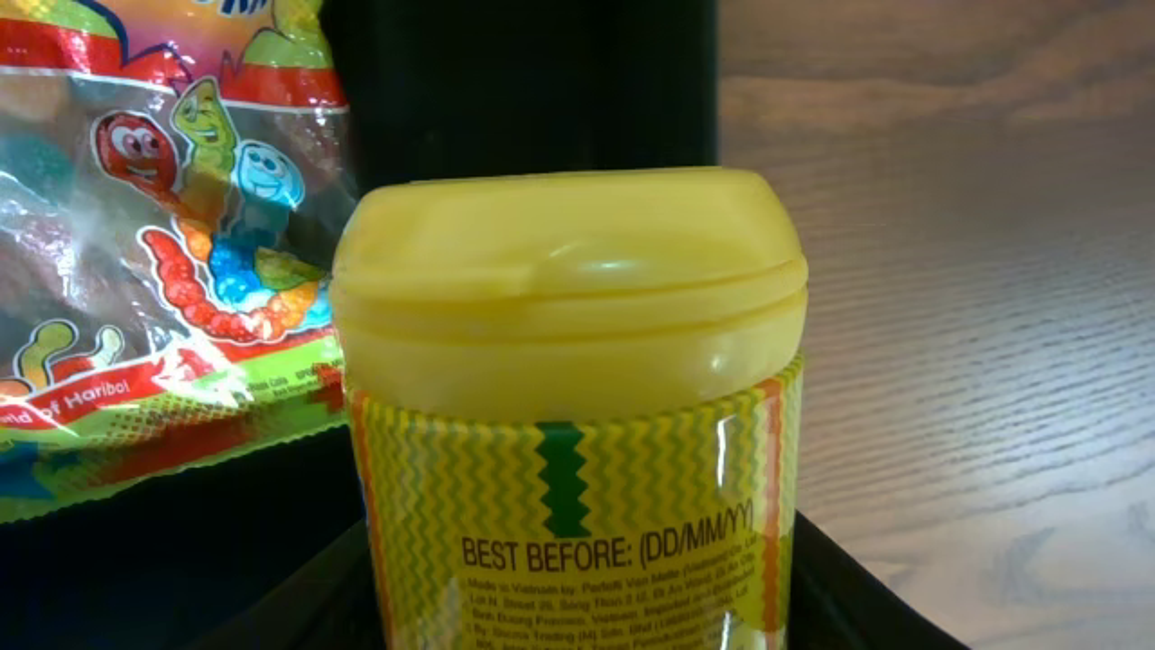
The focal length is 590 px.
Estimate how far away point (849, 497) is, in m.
0.23
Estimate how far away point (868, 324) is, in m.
0.21
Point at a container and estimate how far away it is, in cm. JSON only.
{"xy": [571, 306], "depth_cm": 5.6}
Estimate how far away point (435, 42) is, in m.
0.15
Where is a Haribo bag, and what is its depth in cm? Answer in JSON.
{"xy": [177, 192], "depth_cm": 13.3}
